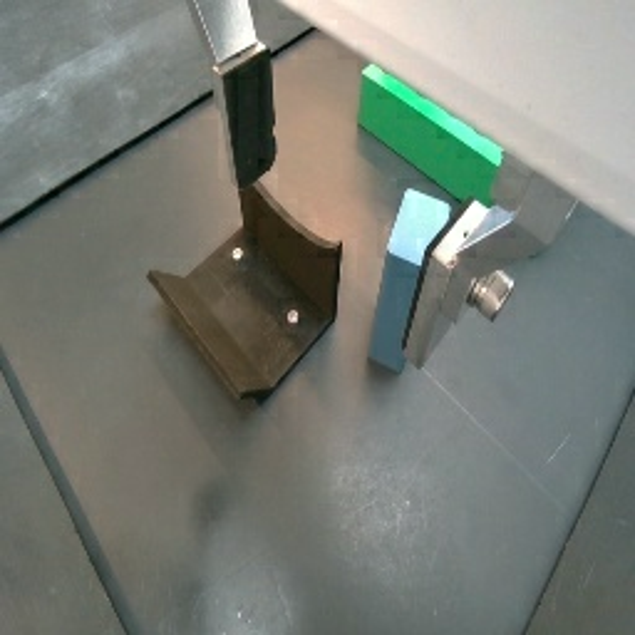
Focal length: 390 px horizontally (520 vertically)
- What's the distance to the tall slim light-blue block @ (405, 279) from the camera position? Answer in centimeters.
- 25.4 centimetres
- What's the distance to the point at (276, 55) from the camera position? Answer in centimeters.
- 52.9 centimetres
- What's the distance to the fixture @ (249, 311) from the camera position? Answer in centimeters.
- 33.7 centimetres
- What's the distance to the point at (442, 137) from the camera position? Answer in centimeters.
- 38.8 centimetres
